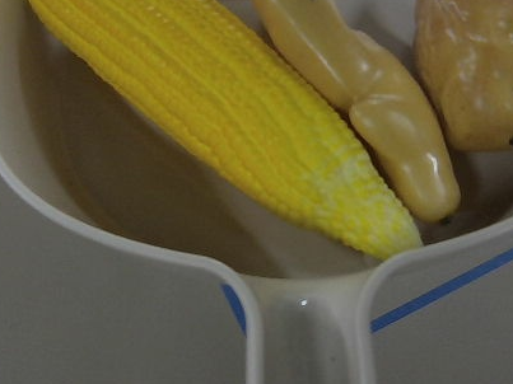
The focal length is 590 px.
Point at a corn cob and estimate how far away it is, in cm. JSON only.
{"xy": [129, 12], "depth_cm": 18.8}
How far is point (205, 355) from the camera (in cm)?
51.6
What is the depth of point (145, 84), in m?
0.187
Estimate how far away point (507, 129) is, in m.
0.177
